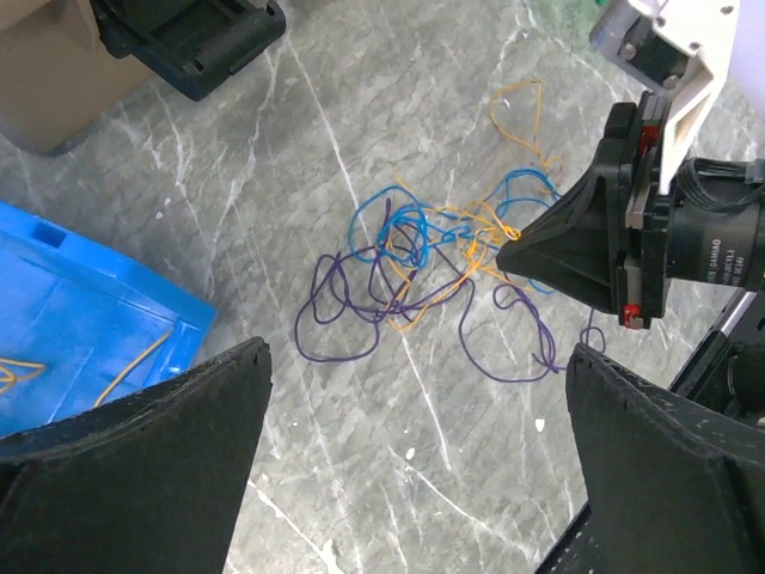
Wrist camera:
### Is the blue bin at pixel column 44, row 299 rightward of where the gripper currently is? Reply YES or NO.
NO

### Is the blue bin at pixel column 44, row 299 beyond where the jaws end up after a 2 inches advance along their pointing direction? Reply YES or NO.
YES

